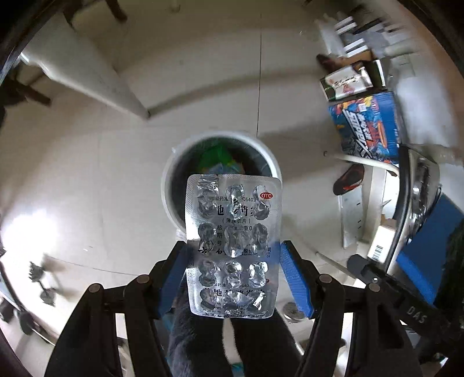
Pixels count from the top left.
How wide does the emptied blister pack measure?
Around 5.6 cm
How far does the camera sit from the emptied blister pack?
Around 10.2 cm
